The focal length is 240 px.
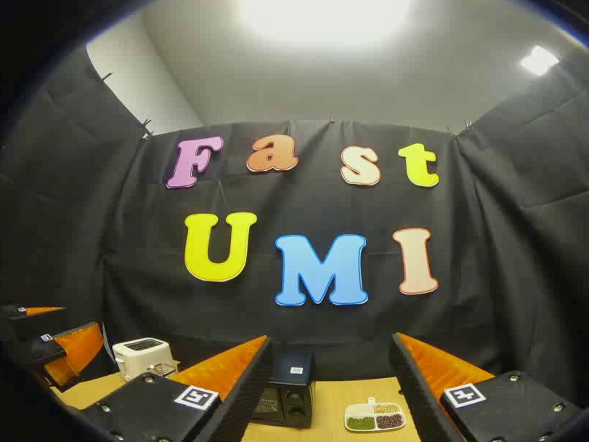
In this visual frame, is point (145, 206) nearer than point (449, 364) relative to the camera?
No

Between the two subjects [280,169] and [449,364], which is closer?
[449,364]

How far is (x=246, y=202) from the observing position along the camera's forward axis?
895 millimetres

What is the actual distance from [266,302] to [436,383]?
740 millimetres

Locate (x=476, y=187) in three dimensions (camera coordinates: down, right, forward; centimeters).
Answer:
(-18.9, 78.4, 78.8)

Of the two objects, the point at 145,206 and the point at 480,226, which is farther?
the point at 145,206

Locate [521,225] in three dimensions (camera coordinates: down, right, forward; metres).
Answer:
(-0.007, 0.805, 0.544)

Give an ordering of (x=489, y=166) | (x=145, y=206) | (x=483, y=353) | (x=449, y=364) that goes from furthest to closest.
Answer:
(x=145, y=206) → (x=489, y=166) → (x=483, y=353) → (x=449, y=364)

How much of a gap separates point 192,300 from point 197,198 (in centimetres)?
46.5

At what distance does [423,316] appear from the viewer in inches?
25.86

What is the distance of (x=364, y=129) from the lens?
1005 mm

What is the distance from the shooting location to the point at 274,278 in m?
0.78

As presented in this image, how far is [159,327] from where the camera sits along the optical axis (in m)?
0.76

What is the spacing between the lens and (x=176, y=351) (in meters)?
0.71

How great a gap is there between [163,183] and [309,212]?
0.71 m

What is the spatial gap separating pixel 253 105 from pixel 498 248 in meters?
2.43

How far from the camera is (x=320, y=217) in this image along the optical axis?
83.5 centimetres

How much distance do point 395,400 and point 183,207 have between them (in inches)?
43.13

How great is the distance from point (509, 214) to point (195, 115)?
114.71 inches

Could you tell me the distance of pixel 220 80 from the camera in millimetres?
1834

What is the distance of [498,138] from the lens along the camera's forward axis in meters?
0.68

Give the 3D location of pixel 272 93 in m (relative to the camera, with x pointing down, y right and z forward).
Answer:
(-1.405, -0.261, 1.957)

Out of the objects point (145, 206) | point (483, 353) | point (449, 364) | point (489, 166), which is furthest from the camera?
point (145, 206)
